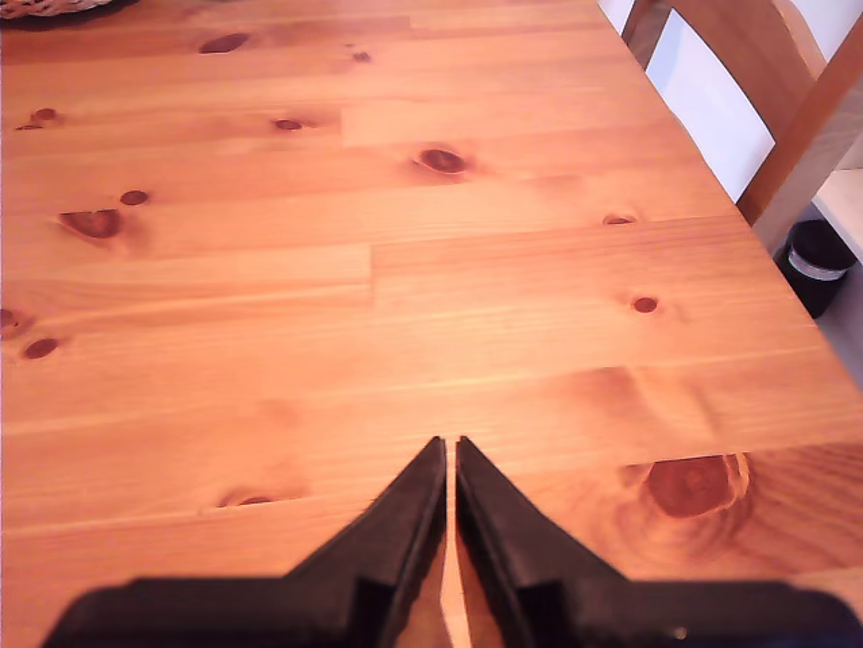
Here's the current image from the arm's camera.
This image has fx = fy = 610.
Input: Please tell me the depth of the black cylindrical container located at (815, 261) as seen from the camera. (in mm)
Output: 1009 millimetres.
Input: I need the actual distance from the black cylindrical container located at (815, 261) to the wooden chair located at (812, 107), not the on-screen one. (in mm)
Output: 719 millimetres.
